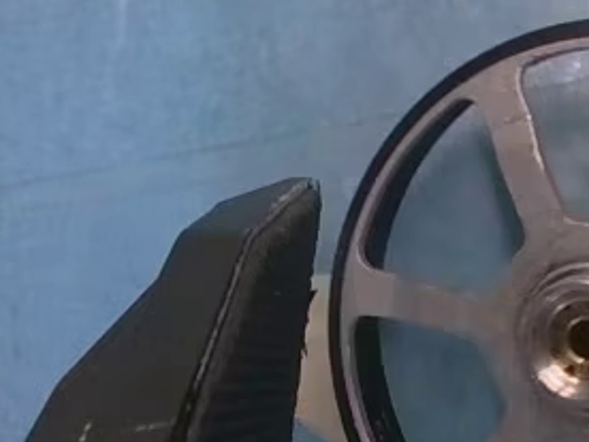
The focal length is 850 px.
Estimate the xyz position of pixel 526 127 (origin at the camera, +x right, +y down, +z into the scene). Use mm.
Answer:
(33, -13, 117)

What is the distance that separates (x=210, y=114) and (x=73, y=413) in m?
0.10

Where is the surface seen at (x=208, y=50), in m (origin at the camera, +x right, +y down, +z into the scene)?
(-0.016, -0.032, 0.161)

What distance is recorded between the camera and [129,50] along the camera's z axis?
0.547 feet

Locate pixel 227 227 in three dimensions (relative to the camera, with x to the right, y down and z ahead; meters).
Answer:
(-0.006, 0.000, 0.088)

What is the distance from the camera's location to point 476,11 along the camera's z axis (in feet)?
0.47

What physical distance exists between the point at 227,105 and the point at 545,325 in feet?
0.25

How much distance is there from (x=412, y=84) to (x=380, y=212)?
28 mm

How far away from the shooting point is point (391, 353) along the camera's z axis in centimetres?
13.9

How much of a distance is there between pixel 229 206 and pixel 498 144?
43mm

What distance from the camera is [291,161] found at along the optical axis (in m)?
0.15

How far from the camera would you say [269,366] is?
0.08 m

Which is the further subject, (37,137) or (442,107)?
(37,137)

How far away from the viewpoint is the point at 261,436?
82mm

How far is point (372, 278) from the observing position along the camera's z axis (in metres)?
0.13

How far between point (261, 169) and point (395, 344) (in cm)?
4.0

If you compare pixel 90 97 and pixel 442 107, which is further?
pixel 90 97

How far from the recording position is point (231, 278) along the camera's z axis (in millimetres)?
79

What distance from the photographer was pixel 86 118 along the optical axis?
0.554 ft

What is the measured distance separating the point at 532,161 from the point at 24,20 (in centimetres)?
11.1
